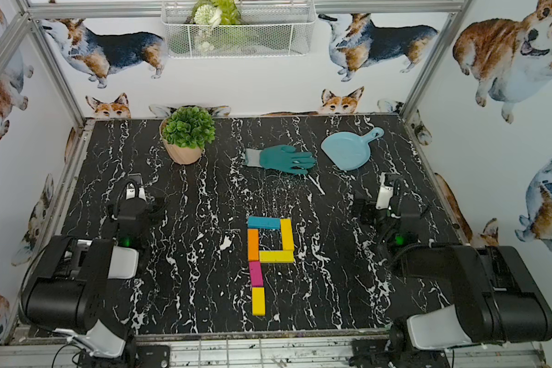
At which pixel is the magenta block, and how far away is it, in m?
(256, 270), 0.876 m
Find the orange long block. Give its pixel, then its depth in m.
(253, 234), 0.950 m
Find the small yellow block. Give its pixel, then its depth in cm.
(258, 293), 84.1 cm
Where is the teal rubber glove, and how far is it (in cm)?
(292, 160), 110.3 cm
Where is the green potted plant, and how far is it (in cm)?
(184, 136), 97.5 cm
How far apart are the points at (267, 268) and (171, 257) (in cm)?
25.3
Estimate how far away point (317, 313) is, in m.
0.83
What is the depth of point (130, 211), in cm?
73.1
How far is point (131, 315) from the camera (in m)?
0.82
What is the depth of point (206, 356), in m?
0.77
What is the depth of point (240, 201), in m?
1.02
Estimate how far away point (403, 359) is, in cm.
69.4
